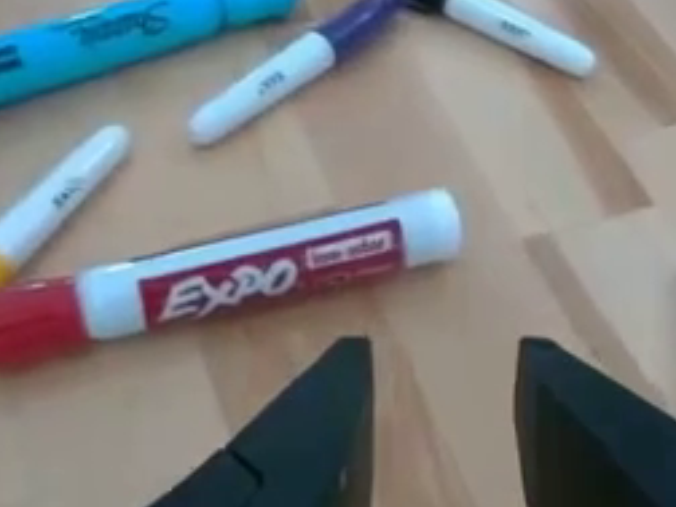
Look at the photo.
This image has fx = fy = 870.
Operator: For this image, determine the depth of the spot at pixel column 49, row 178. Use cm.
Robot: Looks like 22.6 cm.
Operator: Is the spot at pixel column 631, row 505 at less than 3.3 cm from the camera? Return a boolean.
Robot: False
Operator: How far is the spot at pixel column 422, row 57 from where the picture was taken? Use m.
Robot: I'd say 0.274 m.
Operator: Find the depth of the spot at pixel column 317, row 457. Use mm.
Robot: Roughly 74 mm.
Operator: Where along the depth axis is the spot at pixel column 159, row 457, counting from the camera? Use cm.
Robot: 19.3 cm, roughly.
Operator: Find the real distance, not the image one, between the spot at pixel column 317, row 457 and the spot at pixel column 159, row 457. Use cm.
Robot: Best guess: 12.8 cm.
